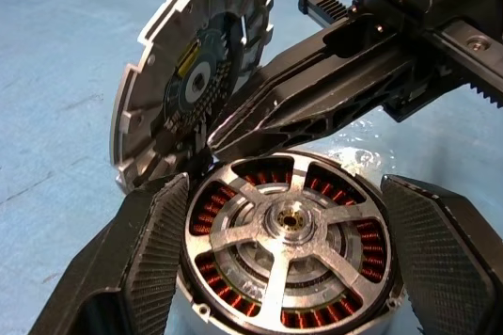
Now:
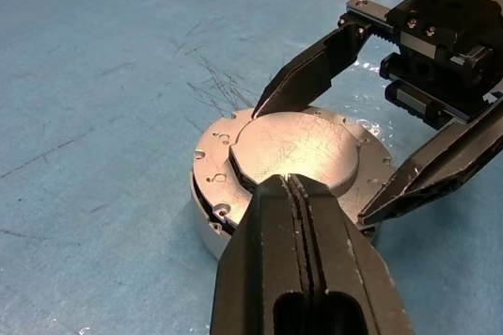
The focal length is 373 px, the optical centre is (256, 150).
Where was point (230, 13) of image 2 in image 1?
hidden
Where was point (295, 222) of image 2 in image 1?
on the gripper
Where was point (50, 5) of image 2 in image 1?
[12, 34]
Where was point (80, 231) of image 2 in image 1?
[26, 310]
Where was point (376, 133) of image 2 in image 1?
[377, 164]
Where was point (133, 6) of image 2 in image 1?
[105, 32]
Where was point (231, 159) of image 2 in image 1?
moved
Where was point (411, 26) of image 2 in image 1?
moved
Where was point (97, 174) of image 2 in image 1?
[52, 232]
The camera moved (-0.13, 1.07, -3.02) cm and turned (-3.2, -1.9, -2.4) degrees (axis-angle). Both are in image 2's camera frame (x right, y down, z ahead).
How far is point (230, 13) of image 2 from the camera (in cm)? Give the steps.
Match in image 1: hidden, so can't triangulate
Estimated depth ≈ 36.8 cm
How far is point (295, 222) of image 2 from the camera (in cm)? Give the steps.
Match in image 1: it moves with the camera, so can't triangulate
Estimated depth ≈ 7.5 cm
